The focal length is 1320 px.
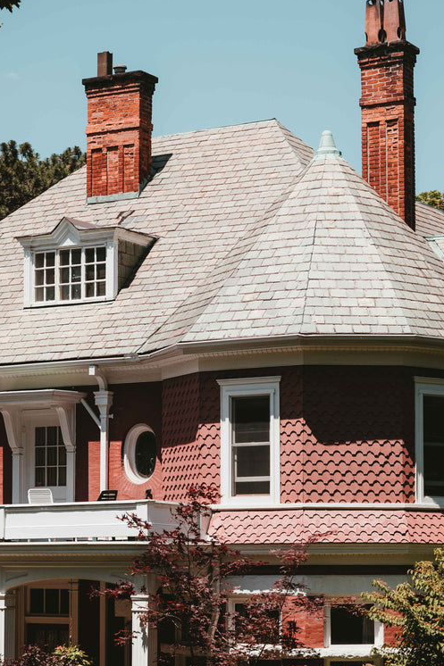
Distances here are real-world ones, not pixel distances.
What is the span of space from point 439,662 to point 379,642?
2077mm

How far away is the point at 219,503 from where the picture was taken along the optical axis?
2111cm

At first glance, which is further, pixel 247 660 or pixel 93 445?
pixel 93 445

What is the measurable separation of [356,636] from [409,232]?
733 cm

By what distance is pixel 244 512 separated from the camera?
20.8 m

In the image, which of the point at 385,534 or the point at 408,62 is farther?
the point at 408,62

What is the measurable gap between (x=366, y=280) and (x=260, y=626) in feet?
20.1

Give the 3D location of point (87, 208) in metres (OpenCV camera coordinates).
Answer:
(-2.87, -2.64, 28.31)

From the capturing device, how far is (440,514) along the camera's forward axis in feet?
68.3

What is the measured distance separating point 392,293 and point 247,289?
7.83 feet

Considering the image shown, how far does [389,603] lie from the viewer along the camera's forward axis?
61.1 feet

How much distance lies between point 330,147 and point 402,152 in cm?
226

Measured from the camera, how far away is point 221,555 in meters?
19.1

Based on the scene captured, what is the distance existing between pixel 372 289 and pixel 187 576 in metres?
5.64

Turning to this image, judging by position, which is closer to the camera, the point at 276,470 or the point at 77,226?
the point at 276,470

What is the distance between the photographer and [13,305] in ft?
86.8

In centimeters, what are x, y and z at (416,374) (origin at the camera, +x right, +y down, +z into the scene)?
(312, 67, 2123)

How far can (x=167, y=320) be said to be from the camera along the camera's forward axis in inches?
938

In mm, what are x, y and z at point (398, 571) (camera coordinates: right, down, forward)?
(2750, 3706, 20292)

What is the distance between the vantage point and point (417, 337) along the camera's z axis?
67.9 ft

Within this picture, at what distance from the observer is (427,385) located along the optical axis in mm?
21250
